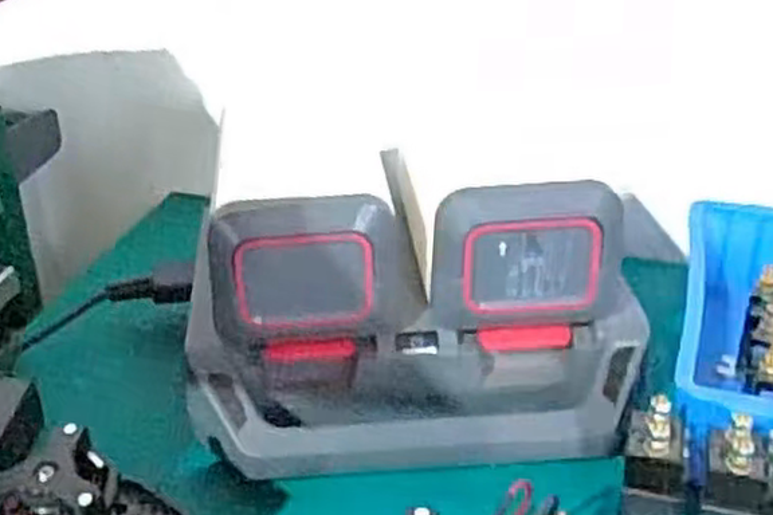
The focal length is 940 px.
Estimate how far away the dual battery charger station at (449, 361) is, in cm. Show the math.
Edges: (183, 351), (649, 323)
Actual size: about 27.7 cm
Size in the image = sqrt((649 - 183)^2 + (351 - 323)^2) = 467 px
Distance = focal length * actual size / size in the image = 940 * 27.7 / 467 = 55.8 cm
